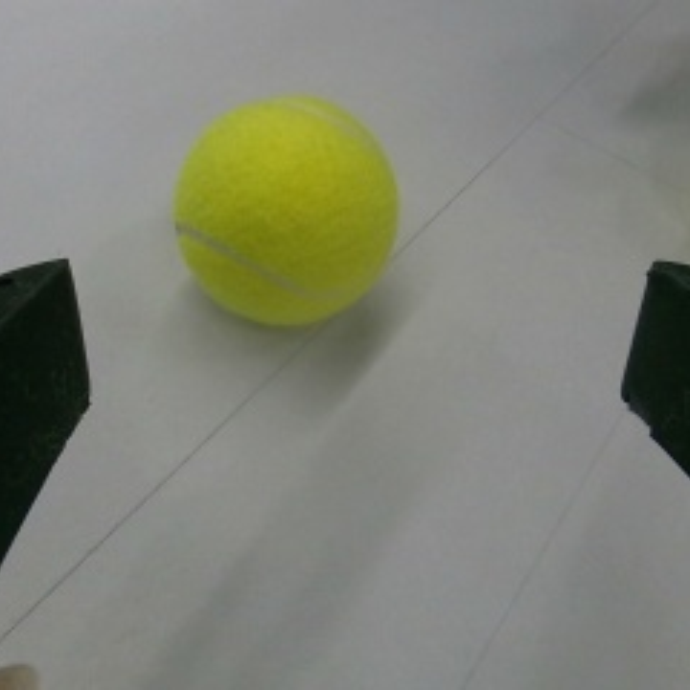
The yellow-green tennis ball at column 283, row 205 appears at a camera distance of 15.7 centimetres.
From the image, the width of the yellow-green tennis ball at column 283, row 205 is estimated at 6.1 centimetres.
